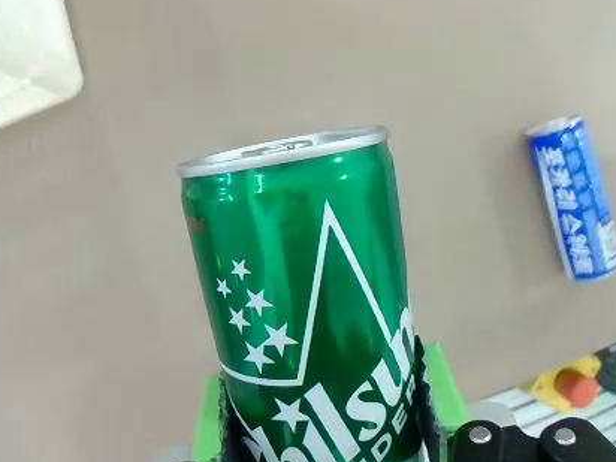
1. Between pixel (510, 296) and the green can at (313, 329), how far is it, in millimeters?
around 390 millimeters
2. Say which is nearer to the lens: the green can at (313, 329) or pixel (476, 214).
the green can at (313, 329)
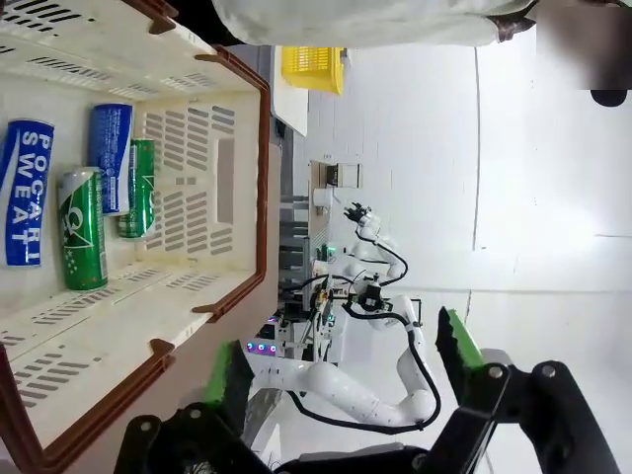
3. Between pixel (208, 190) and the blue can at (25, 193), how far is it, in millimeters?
around 239 millimeters
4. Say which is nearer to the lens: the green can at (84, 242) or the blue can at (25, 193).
the blue can
